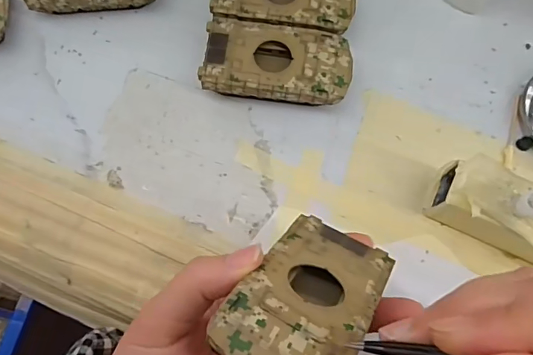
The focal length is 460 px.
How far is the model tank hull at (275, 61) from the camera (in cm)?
31.0
